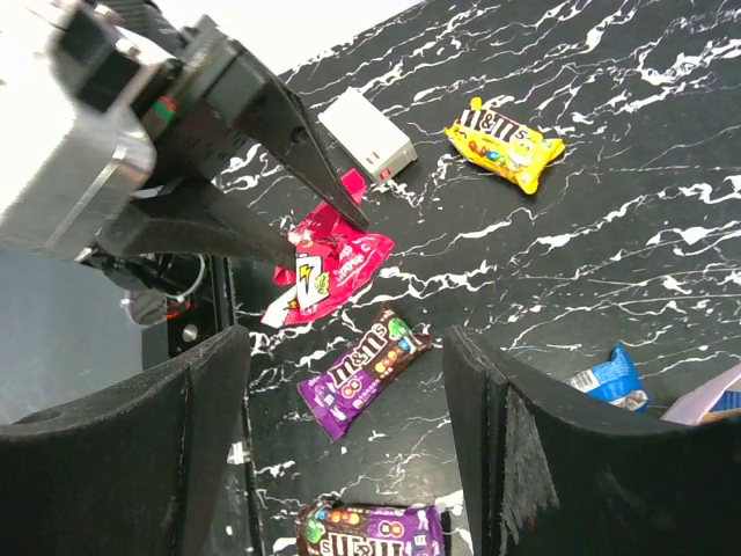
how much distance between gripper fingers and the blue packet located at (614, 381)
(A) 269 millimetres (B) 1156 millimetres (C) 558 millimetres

A

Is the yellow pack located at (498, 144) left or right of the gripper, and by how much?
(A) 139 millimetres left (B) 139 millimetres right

B

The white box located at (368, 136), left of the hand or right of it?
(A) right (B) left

A

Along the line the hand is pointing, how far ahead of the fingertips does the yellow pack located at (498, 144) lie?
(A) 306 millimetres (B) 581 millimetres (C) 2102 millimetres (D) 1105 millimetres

A

